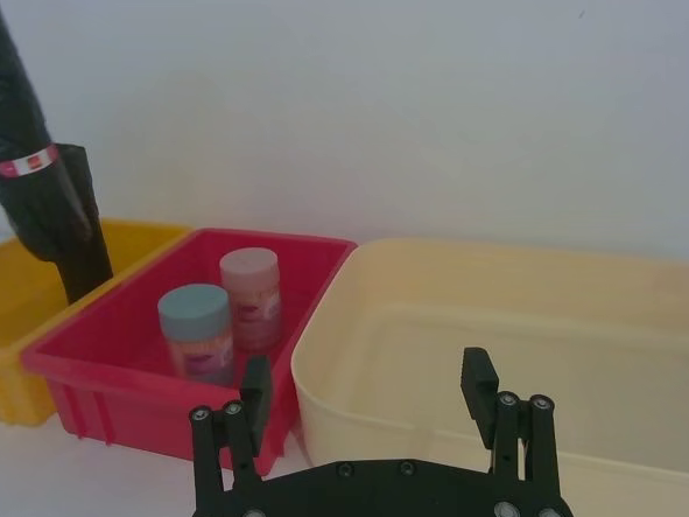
> Tell me which of pixel (x=433, y=472) and pixel (x=628, y=491) is more distant from the lens.
pixel (x=628, y=491)
> Which one is closer up, pixel (x=328, y=363) or pixel (x=388, y=286)?
pixel (x=328, y=363)
> Tell me how far it is between pixel (x=413, y=287) and pixel (x=433, y=472). (Unit: millimetres) No need to be exact. Just the number.
366
> Distance from camera: which is greater, pixel (x=160, y=368) or pixel (x=656, y=210)?
pixel (x=656, y=210)
> I want to know how far pixel (x=413, y=287) is from the camera. (Unit: millimetres) No need to be exact. Just the number.
473
> Tell me the distance between pixel (x=160, y=368) and pixel (x=628, y=491). (Unit: millimetres) No need to be exact. Just the number.
342
